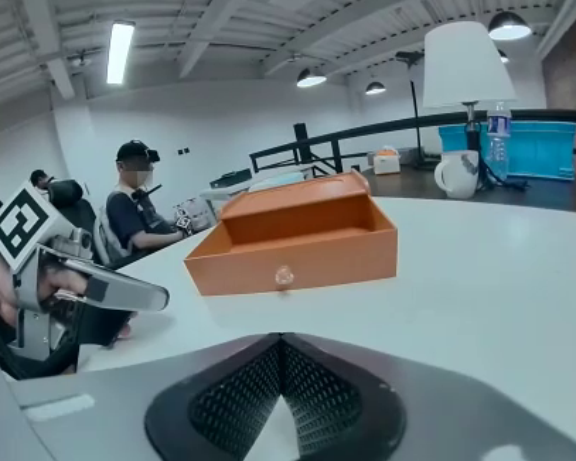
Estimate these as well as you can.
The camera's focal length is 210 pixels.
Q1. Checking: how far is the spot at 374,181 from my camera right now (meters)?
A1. approx. 0.69 m

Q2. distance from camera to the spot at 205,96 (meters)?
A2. approx. 3.54 m

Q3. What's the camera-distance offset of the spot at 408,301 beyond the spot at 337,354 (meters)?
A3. approx. 0.10 m

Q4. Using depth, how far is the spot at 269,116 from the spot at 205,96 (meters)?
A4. approx. 1.39 m

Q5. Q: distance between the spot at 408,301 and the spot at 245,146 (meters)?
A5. approx. 4.38 m

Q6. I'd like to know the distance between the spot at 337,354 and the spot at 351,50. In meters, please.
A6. approx. 5.85 m

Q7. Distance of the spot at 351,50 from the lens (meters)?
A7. approx. 3.93 m

